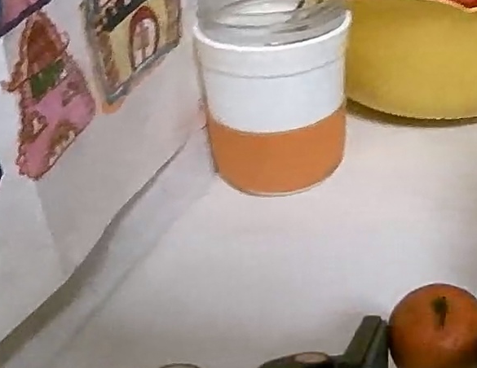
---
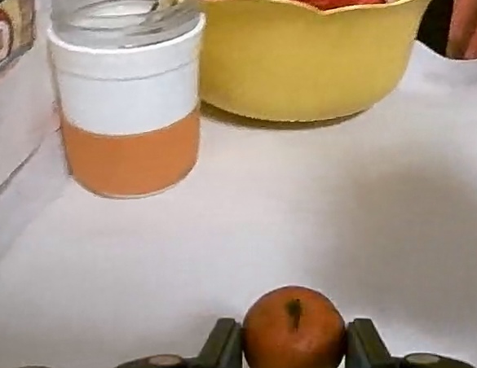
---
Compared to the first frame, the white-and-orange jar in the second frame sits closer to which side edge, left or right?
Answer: Left
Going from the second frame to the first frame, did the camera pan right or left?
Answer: Left
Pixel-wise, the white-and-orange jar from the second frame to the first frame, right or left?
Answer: Right
